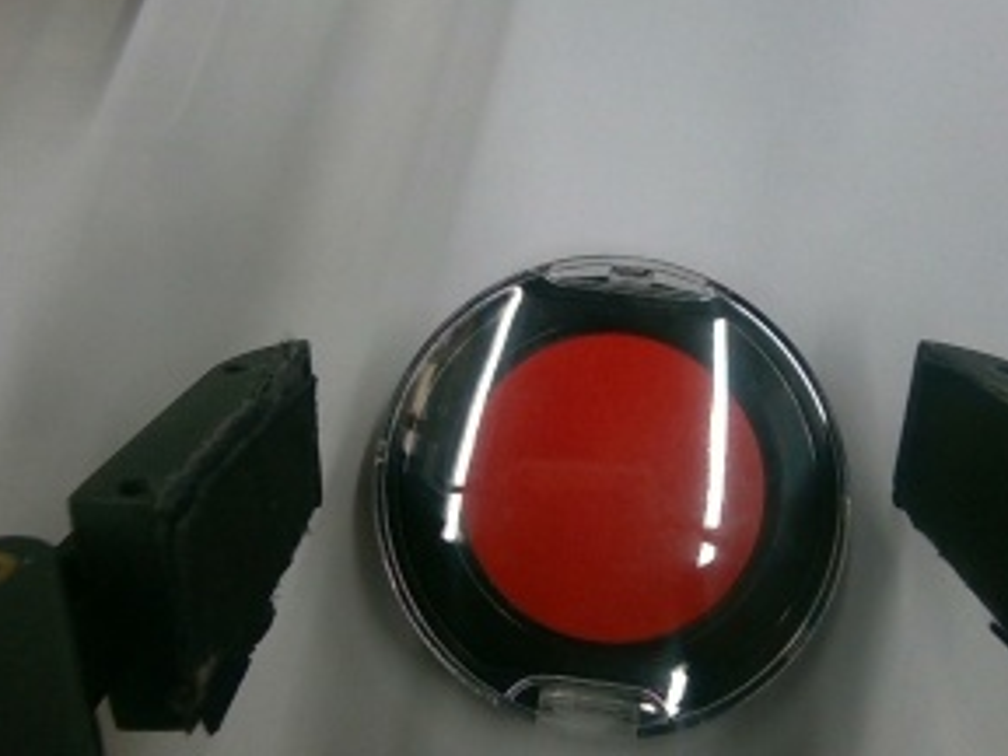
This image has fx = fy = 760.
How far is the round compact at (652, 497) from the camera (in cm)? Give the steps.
Physical size: about 6.3 cm
Endpoints: (379, 497), (845, 497)
Apparent size = 845 - 379 = 466 px
Distance = focal length * physical size / apparent size = 760 * 6.3 / 466 = 10.3 cm
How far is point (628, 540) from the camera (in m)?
0.100
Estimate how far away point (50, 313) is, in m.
0.118
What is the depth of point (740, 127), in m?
0.125
